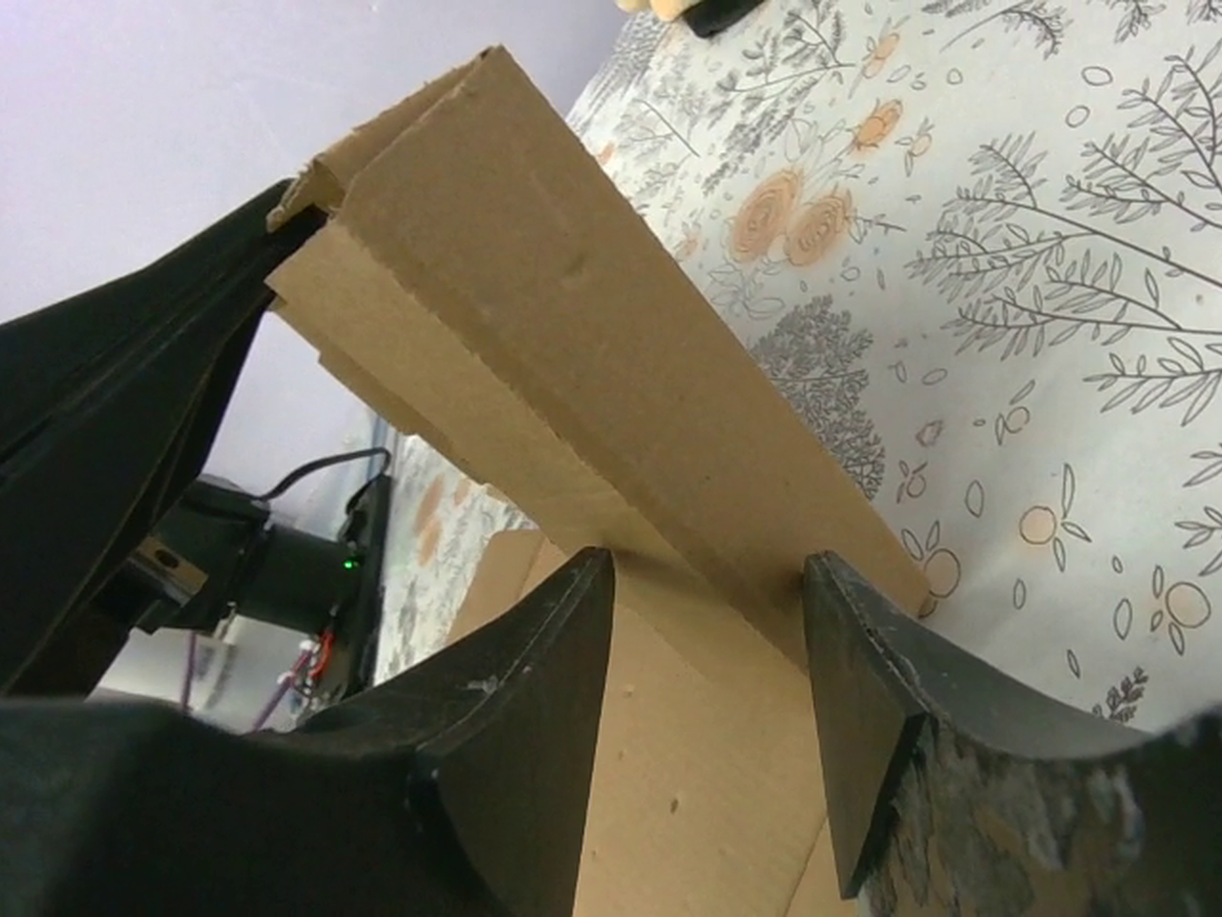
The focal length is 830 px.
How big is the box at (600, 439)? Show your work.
Physical span ≈ 9.8 cm
Opposite edges: (354, 132), (743, 618)
Span in the image = √((743 - 354)² + (618 - 132)²) = 623 px
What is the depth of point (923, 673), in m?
0.089
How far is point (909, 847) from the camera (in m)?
0.070
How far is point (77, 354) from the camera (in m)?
0.146
